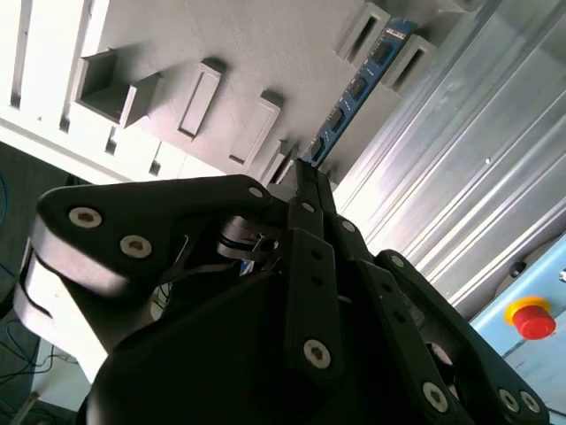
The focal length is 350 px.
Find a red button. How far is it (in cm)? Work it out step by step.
Position in the image: (533, 322)
Edge pixels: (518, 331), (548, 314)
Span in pixels = √((548 - 518)² + (331 - 314)²) = 34 px
Real span ≈ 2.7 cm
Distance from the camera = focal length · real span / span in pixels = 350 · 2.7 / 34 = 27.8 cm
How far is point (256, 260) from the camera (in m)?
0.116
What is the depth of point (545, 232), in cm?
30.5
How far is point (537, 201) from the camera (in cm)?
29.1
